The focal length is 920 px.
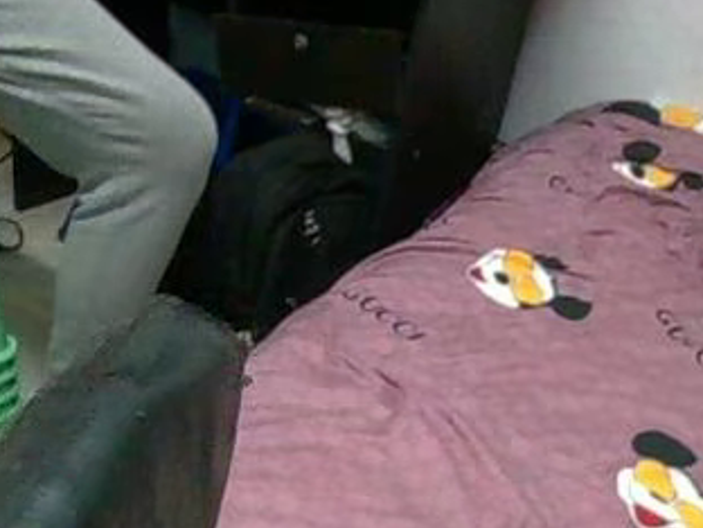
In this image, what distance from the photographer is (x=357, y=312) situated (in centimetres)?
84.7

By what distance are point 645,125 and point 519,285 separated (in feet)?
1.613

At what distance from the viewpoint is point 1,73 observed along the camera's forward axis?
95.5 centimetres

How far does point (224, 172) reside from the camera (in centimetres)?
113.9

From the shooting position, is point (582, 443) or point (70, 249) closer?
point (582, 443)

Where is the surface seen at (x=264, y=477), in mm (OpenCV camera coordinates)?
(-58, 147, 638)

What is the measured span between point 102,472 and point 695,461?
2.388 feet

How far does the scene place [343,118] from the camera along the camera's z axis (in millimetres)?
1234

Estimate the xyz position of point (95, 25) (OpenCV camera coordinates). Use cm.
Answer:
(-25.4, -23.8, 98.3)

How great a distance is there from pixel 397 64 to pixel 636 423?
1.940 ft

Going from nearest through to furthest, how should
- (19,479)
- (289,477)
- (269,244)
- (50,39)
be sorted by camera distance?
(19,479)
(289,477)
(50,39)
(269,244)

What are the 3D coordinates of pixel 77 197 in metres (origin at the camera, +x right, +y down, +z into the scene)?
(-0.291, -0.070, 1.045)

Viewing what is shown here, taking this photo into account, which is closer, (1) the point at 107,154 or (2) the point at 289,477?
(2) the point at 289,477

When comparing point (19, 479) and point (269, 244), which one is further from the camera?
point (269, 244)

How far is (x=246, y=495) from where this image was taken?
619 millimetres

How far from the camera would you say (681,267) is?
0.993m

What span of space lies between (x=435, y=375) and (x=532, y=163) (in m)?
0.491

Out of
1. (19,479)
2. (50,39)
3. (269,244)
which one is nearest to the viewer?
(19,479)

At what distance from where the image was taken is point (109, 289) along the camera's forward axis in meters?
1.052

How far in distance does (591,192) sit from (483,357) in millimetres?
394

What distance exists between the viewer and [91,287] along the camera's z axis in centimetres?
104.9

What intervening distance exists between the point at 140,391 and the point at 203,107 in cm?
98.1

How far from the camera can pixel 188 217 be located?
1.073 metres
